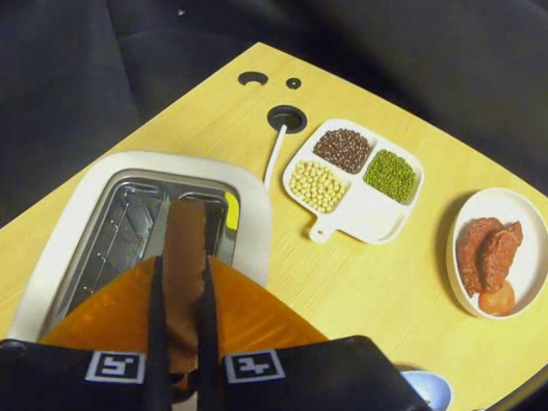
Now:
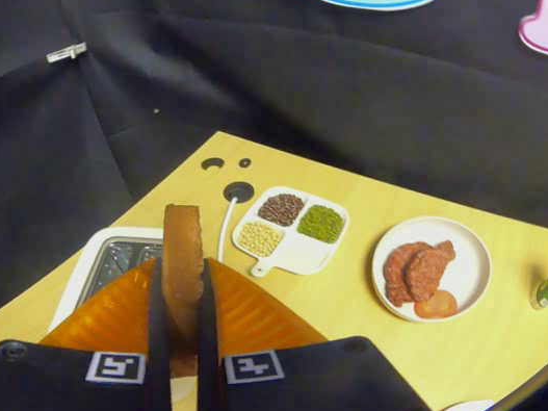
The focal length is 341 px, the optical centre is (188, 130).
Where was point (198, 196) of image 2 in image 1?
[233, 117]
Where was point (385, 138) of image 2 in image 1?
[464, 85]
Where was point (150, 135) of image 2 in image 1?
[171, 40]
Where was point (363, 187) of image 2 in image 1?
[432, 138]
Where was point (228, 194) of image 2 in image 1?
[274, 119]
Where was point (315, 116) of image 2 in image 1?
[389, 41]
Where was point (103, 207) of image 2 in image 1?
[107, 122]
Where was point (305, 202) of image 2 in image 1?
[372, 144]
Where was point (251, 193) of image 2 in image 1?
[303, 122]
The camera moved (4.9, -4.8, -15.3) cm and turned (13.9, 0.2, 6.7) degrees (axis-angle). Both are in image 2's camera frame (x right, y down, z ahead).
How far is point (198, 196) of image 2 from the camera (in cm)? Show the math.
In image 1: (233, 117)
Lens distortion: too large to triangulate
Depth ≈ 61.1 cm
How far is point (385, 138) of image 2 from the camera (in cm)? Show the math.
In image 1: (464, 85)
Lens distortion: too large to triangulate
Depth ≈ 55.5 cm
